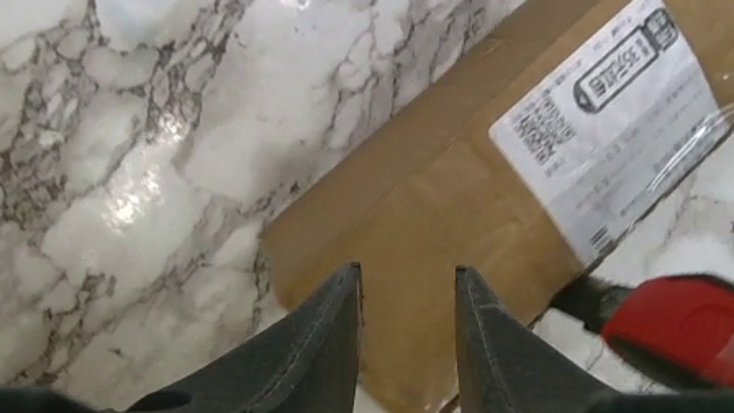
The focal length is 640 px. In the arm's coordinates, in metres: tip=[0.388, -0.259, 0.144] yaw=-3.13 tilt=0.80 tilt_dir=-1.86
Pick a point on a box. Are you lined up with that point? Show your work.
Box: pixel (515, 172)
Going straight down, the gripper lands at: (364, 239)
Offset right in the image ≈ 0.048 m
Offset up in the image ≈ 0.019 m
Image right, in the arm's axes = (cos(yaw), sin(yaw)) = (cos(-3.13), sin(-3.13)) = (-1.000, -0.012)
Image up, in the arm's axes = (-sin(yaw), cos(yaw)) = (0.012, -1.000)
Move = offset right × image right + offset up × image up = 0.048 × (-1.000, -0.012) + 0.019 × (0.012, -1.000) = (-0.048, -0.020) m
New position = tip + move = (0.388, -0.259) + (-0.048, -0.020) = (0.340, -0.279) m
Distance to move = √((-0.048)² + (-0.020)²) = 0.052 m
Lined up (within 0.02 m)? 0.052 ≥ 0.02, so no
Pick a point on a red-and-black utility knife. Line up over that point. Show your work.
Red-and-black utility knife: pixel (688, 330)
Going straight down, the gripper lands at: (364, 239)
Offset right in the image ≈ 0.073 m
Offset up in the image ≈ -0.018 m
Image right, in the arm's axes = (cos(yaw), sin(yaw)) = (cos(-3.13), sin(-3.13)) = (-1.000, -0.012)
Image up, in the arm's axes = (-sin(yaw), cos(yaw)) = (0.012, -1.000)
Move = offset right × image right + offset up × image up = 0.073 × (-1.000, -0.012) + (-0.018) × (0.012, -1.000) = (-0.073, 0.017) m
New position = tip + move = (0.388, -0.259) + (-0.073, 0.017) = (0.315, -0.242) m
Distance to move = √((-0.073)² + 0.017²) = 0.075 m
Already lined up (within 0.02 m)? 0.075 ≥ 0.02, so no
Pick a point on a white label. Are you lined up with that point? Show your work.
White label: pixel (613, 128)
Going straight down, the gripper lands at: (364, 239)
Offset right in the image ≈ 0.086 m
Offset up in the image ≈ 0.034 m
Image right, in the arm's axes = (cos(yaw), sin(yaw)) = (cos(-3.13), sin(-3.13)) = (-1.000, -0.012)
Image up, in the arm's axes = (-sin(yaw), cos(yaw)) = (0.012, -1.000)
Move = offset right × image right + offset up × image up = 0.086 × (-1.000, -0.012) + 0.034 × (0.012, -1.000) = (-0.086, -0.035) m
New position = tip + move = (0.388, -0.259) + (-0.086, -0.035) = (0.302, -0.294) m
Distance to move = √((-0.086)² + (-0.035)²) = 0.093 m
Lined up (within 0.02 m)? 0.093 ≥ 0.02, so no
